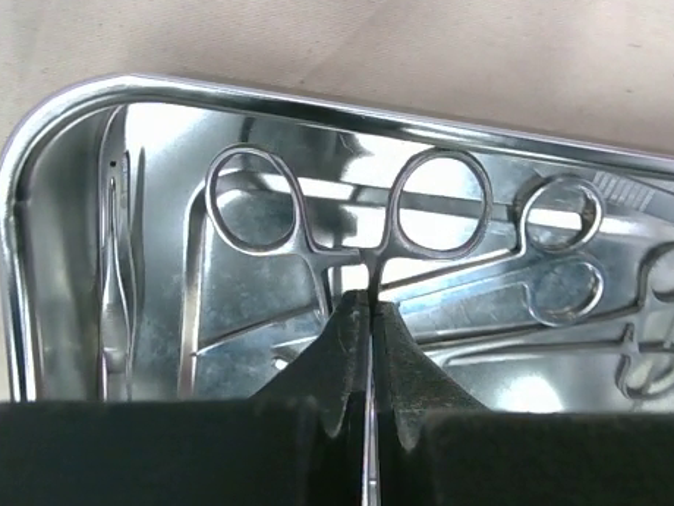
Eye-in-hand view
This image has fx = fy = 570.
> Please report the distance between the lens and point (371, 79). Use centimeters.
15.3 cm
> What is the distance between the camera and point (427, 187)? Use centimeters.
16.9 cm
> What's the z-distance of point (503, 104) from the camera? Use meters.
0.159 m
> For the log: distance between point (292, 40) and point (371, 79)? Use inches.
0.9 in
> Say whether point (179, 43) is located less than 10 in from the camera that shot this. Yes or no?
yes
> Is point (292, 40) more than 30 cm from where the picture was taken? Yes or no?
no
